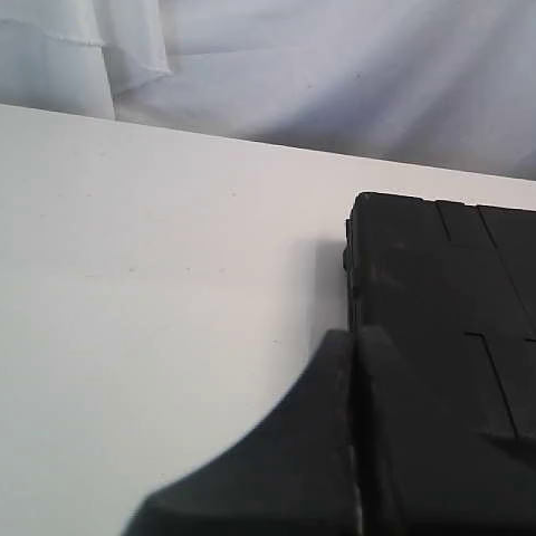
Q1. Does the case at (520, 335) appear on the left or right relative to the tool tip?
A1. right

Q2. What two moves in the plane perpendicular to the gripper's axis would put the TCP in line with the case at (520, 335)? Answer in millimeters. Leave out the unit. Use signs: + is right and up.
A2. 103, -101

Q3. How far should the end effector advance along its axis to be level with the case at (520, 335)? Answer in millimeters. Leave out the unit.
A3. 198

